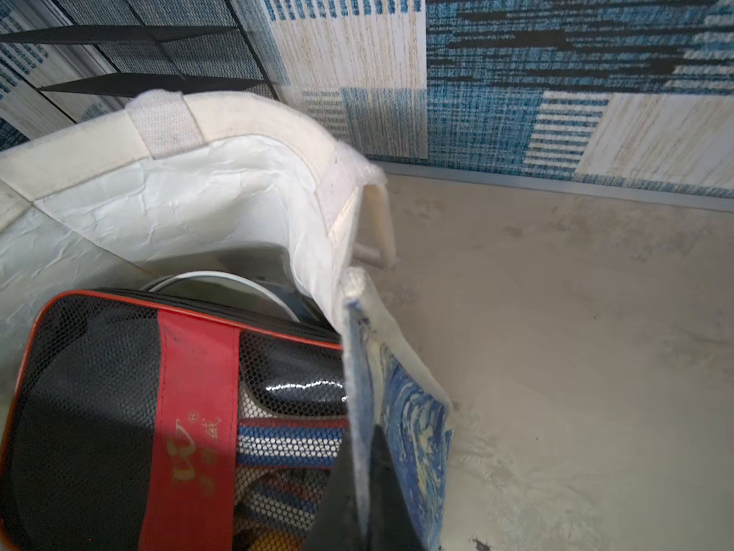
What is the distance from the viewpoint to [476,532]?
294 millimetres

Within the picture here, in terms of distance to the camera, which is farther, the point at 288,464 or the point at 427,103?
the point at 427,103

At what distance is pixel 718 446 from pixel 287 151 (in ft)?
1.435

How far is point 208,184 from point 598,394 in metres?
0.401

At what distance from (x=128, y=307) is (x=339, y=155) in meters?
0.197

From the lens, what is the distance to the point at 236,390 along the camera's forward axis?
0.210 m

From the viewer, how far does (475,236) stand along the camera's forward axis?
0.428 meters

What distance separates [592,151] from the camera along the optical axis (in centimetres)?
41.4

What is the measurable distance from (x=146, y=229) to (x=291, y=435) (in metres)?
0.175

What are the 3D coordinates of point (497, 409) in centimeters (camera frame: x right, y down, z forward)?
(13.9, 13.4, 33.4)

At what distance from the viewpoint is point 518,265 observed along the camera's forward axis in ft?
1.310

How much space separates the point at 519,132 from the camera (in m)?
0.427

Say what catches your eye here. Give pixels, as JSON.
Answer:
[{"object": "red band", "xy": [165, 405]}]

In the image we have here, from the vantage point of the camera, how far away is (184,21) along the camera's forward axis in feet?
1.450

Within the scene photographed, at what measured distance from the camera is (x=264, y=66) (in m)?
0.471

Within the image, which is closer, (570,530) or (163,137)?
(163,137)

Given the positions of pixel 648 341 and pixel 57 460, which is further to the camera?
pixel 648 341

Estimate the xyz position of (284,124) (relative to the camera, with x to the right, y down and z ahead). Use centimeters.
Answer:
(-4.3, -7.2, 15.7)
